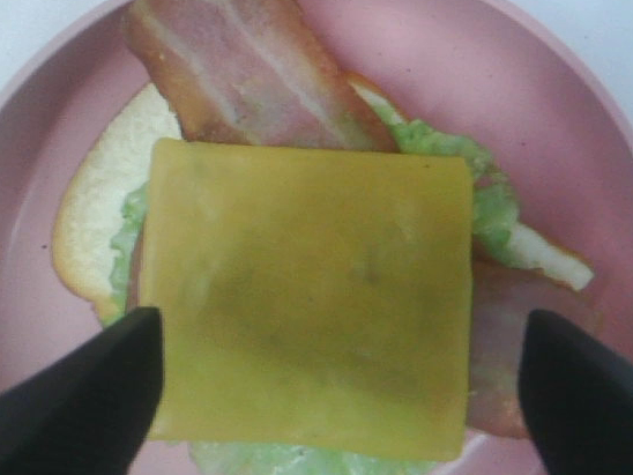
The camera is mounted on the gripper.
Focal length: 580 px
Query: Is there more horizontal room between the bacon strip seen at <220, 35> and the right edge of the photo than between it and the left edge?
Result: Yes.
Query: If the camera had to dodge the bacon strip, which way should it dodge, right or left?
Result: Right.
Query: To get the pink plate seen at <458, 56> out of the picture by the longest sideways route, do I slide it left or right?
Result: Left.
